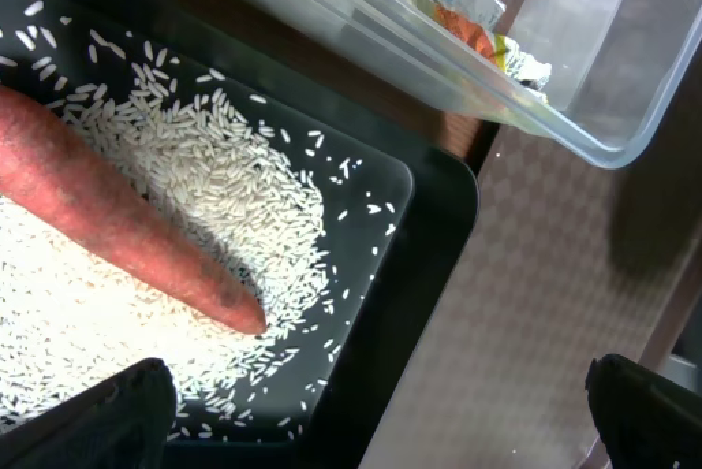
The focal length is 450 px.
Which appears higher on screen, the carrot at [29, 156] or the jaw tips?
the carrot at [29, 156]
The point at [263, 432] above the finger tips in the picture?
no
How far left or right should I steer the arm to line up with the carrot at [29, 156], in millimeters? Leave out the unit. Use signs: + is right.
-101
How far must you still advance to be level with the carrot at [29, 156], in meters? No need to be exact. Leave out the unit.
0.05
